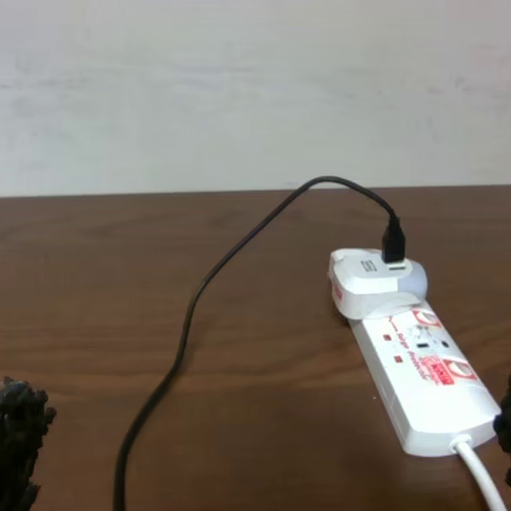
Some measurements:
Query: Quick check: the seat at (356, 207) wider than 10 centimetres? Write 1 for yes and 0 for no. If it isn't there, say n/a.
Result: n/a
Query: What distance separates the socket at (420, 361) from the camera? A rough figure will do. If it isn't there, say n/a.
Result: 31 centimetres
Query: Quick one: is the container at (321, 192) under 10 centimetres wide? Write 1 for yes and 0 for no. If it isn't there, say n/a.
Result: n/a
